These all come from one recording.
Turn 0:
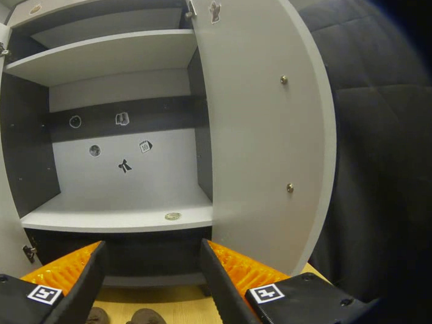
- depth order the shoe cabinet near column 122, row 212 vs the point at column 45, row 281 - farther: the shoe cabinet near column 122, row 212
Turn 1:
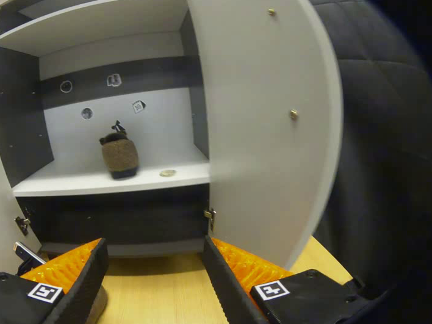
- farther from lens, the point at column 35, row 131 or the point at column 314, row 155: the point at column 35, row 131
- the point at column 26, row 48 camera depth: 24.6 cm
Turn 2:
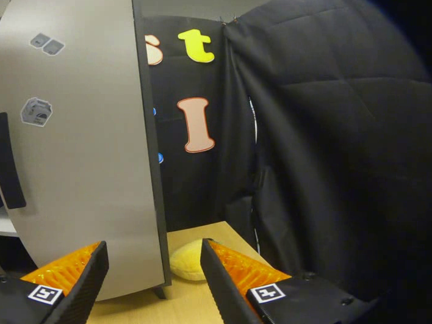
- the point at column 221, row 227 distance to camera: 83.7 cm
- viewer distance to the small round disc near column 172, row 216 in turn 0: 39.4 cm
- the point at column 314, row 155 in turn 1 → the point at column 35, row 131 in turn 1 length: 65.3 cm
